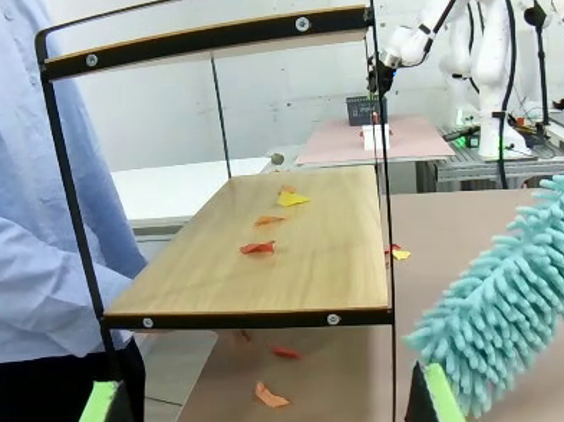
- Are the camera and pixel <73, 13> separated by more than 80 cm? Return a boolean.
- True
- Work out how far the coloured scraps at <259, 247> is from the camera's viewpoint. In cm, please.
- About 44.0 cm.
- Work out how far pixel <488, 382> is from the camera's viewpoint. In cm, please.
- Its depth is about 36.1 cm.
- In this picture, how far from the camera is pixel <35, 349> (cm)?
- Maybe 45.0 cm.
- camera to pixel <79, 151> distance pls
In cm, please.
- The camera is 59.9 cm from pixel <79, 151>.
- Find the depth of pixel <188, 226>. In cm, please.
- The depth is 51.8 cm.
- Along the viewing direction, how far away is pixel <226, 101> (cm)?
- About 349.8 cm.
